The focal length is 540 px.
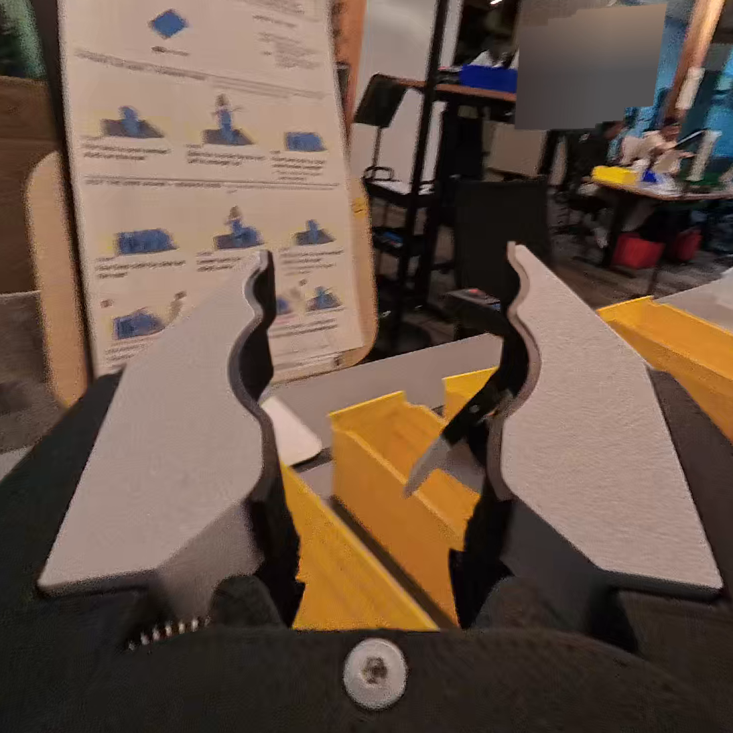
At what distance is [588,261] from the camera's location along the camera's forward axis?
4574 millimetres

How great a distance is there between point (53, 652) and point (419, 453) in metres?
0.57

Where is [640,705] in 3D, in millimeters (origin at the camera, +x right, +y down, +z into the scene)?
(25, 29, 51)

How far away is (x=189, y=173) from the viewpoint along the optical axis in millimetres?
490

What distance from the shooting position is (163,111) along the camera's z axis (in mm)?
469

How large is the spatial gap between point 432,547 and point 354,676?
459mm

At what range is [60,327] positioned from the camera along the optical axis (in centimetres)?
44.9

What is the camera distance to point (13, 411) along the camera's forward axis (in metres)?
1.84

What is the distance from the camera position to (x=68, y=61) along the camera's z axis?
41.1 cm

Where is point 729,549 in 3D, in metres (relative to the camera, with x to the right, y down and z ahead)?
(0.044, 0.021, 0.066)

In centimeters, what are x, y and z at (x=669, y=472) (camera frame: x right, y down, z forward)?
(4.2, 1.3, 7.4)

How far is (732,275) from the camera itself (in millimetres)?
1653

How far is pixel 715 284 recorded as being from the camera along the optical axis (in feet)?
5.95

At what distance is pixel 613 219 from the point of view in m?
4.28
